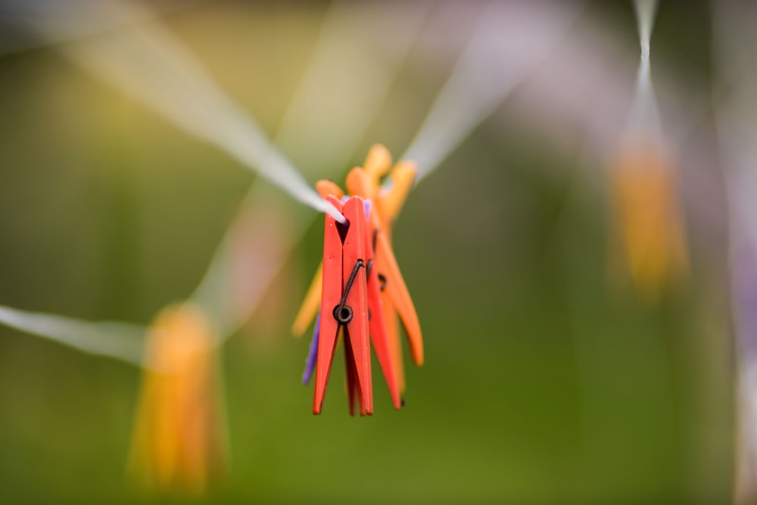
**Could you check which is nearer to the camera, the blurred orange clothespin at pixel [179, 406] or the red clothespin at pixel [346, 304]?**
the red clothespin

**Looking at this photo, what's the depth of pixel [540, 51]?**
around 43.8 centimetres

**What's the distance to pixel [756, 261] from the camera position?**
around 43.0 centimetres

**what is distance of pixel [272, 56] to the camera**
around 44.9 centimetres

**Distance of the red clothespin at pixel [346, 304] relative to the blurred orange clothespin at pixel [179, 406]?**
around 15.2 centimetres

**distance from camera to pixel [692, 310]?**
around 43.5 centimetres

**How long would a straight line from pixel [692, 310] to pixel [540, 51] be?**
around 12.7 centimetres

